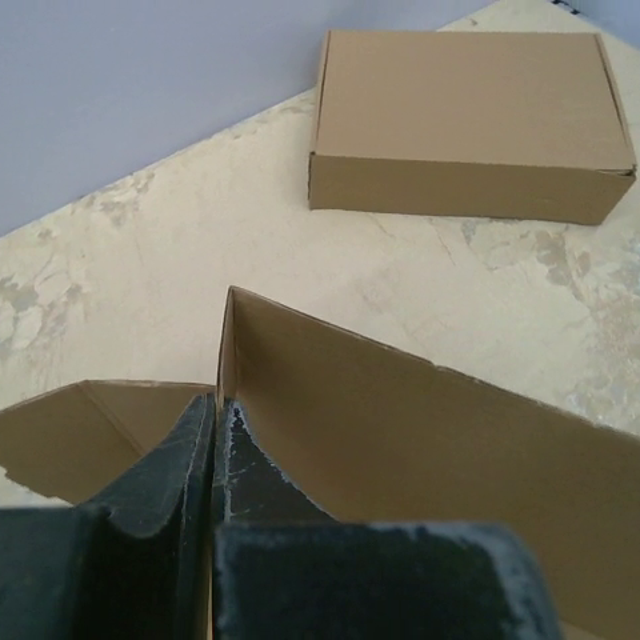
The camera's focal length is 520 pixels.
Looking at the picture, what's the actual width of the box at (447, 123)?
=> ~259 mm
